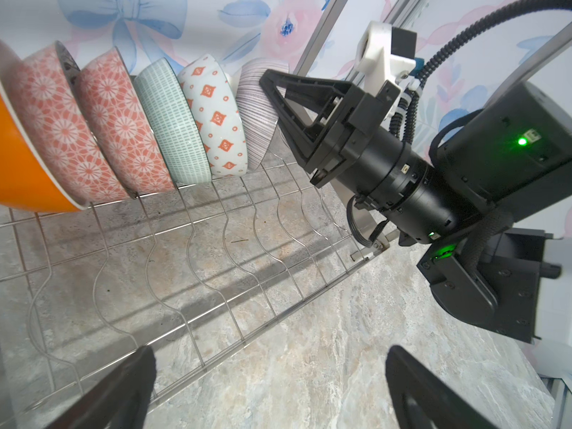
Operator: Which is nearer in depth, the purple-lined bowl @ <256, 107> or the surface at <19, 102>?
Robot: the surface at <19, 102>
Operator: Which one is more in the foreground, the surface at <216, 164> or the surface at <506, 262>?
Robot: the surface at <506, 262>
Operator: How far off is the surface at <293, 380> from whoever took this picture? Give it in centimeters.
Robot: 26.1 cm
